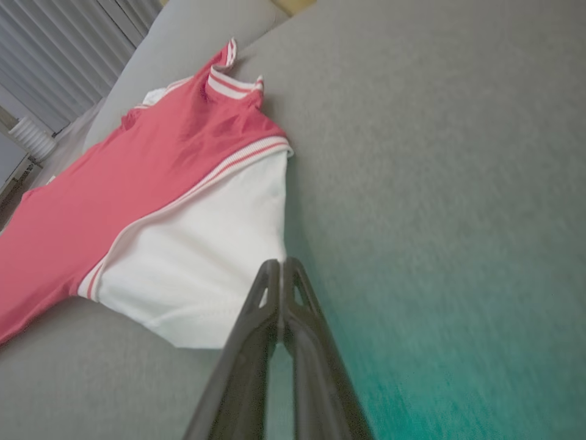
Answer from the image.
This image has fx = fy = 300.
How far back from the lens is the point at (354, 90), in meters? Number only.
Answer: 0.206
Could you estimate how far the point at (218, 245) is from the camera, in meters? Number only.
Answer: 0.157
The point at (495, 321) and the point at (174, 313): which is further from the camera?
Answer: point at (174, 313)
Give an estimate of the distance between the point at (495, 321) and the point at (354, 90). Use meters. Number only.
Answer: 0.161
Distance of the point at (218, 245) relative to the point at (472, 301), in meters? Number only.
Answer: 0.116
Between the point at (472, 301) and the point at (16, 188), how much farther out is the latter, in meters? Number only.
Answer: 2.444
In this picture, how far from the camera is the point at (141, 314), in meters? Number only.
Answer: 0.161
